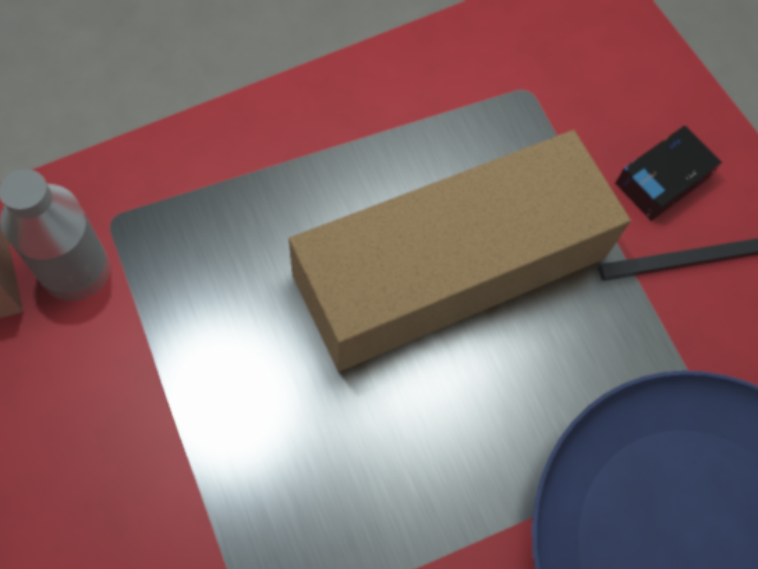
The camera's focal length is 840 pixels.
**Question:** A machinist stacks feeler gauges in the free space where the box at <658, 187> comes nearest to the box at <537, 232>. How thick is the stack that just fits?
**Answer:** around 5 centimetres

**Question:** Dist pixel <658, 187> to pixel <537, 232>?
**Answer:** around 14 centimetres

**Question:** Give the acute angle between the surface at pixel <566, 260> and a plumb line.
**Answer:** around 0°

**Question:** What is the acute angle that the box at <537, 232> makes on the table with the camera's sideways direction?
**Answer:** around 25°

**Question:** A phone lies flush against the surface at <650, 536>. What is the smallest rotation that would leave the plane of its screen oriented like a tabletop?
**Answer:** around 0°

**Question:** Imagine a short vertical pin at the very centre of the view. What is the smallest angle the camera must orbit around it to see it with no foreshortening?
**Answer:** around 65°

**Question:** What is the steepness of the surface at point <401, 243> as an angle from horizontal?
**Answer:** around 0°

